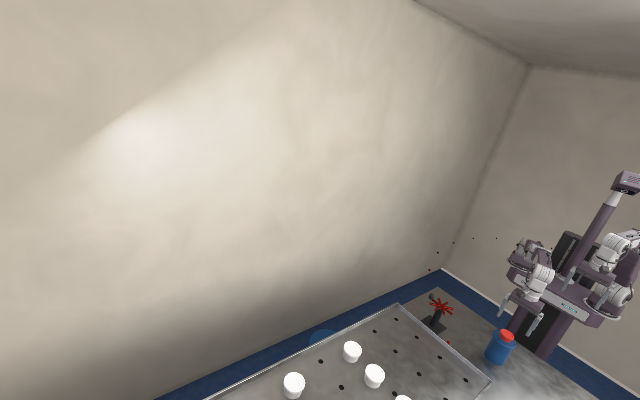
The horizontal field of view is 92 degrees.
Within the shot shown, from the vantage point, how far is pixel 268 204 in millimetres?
1625

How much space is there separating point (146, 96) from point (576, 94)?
3162 mm

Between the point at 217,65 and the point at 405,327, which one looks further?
the point at 405,327

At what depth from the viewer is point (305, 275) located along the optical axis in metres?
2.083

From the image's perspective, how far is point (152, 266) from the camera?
136.8cm

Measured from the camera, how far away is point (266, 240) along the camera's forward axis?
172.6 cm

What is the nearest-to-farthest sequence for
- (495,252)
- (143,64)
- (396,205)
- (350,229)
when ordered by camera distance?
(143,64)
(350,229)
(396,205)
(495,252)

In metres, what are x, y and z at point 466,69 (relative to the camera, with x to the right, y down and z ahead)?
(1.050, -0.935, 2.226)

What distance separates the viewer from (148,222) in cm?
127.4

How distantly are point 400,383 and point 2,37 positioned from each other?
5.380 ft

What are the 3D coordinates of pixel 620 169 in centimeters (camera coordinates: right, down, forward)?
(234.4, -23.8, 242.3)

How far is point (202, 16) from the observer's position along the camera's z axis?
3.556 feet

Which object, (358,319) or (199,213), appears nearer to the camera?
(199,213)

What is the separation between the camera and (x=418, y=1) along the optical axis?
1.639m

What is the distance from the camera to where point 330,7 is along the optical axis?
1.369 m

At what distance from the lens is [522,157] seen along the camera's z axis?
9.596ft

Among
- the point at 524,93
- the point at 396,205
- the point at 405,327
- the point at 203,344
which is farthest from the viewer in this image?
the point at 524,93

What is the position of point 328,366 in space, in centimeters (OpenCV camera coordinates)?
(3.2, 62.9, 117.4)

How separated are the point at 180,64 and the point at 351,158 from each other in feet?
3.461

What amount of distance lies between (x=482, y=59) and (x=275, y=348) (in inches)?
101.32

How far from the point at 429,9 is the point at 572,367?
300.4cm

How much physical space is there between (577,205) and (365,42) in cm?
239.4

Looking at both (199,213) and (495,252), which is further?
(495,252)
